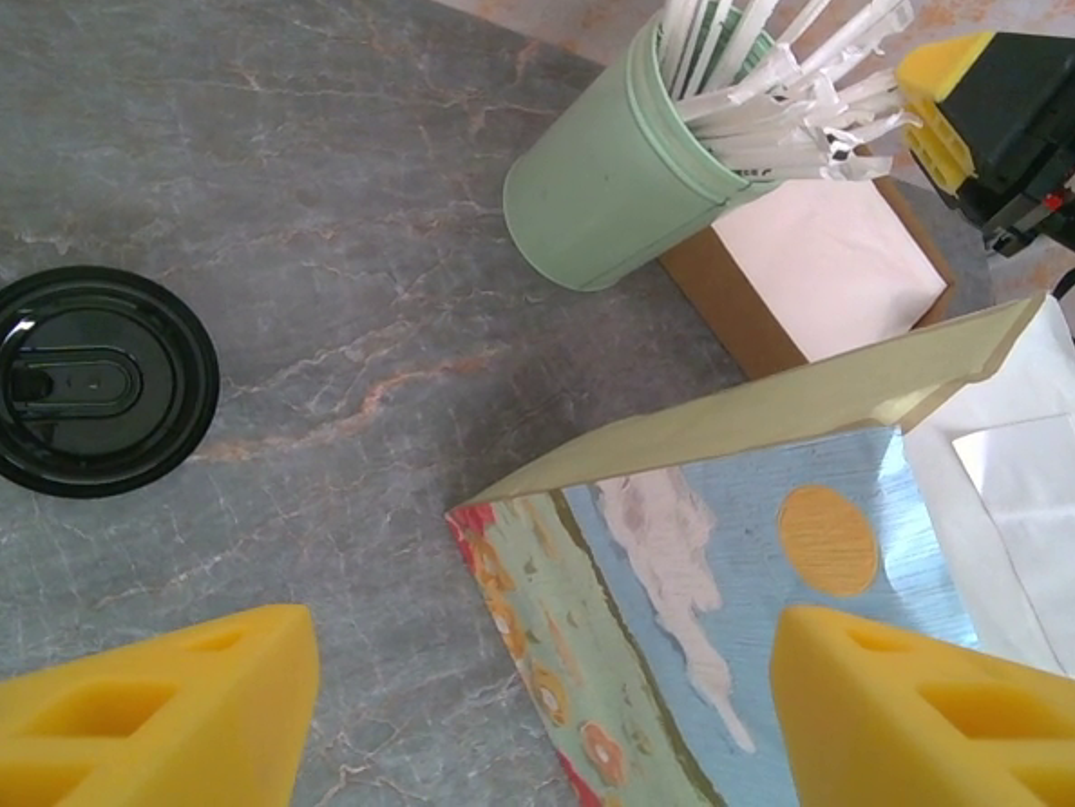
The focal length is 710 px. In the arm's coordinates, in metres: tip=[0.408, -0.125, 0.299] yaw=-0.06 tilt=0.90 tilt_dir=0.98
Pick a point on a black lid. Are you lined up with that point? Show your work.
Black lid: pixel (91, 368)
Spot straight below the gripper: (226, 603)
Error right in the image: about -0.068 m
Error up in the image: about 0.093 m
Image right, in the arm's axes = (cos(yaw), sin(yaw)) = (cos(-0.06), sin(-0.06)) = (0.998, -0.060)
Image up, in the arm's axes = (-sin(yaw), cos(yaw)) = (0.060, 0.998)
Move = error right * image right + error up * image up = -0.068 * (0.998, -0.060) + 0.093 * (0.060, 0.998) = (-0.062, 0.097) m
New position = tip + move = (0.408, -0.125) + (-0.062, 0.097) = (0.346, -0.028) m
Distance to move = sqrt((-0.062)^2 + 0.097^2) = 0.115 m
Lined up (within 0.02 m)? 0.115 >= 0.02, so no
